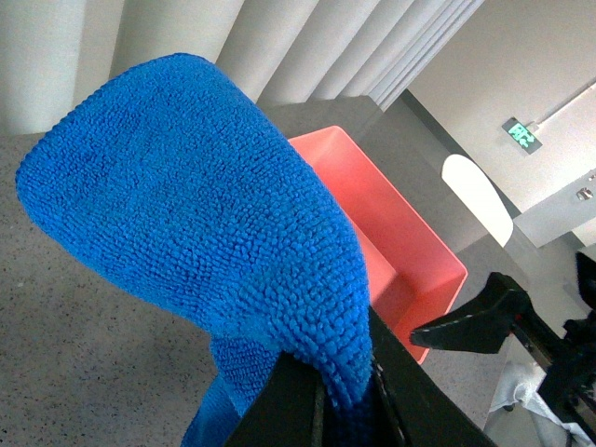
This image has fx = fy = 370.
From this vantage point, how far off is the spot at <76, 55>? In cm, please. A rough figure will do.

36 centimetres or so.

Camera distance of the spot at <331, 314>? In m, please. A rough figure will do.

0.07 metres or so.

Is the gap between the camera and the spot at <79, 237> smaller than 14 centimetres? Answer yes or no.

yes

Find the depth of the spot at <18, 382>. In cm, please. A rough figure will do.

Somewhere near 30 centimetres.

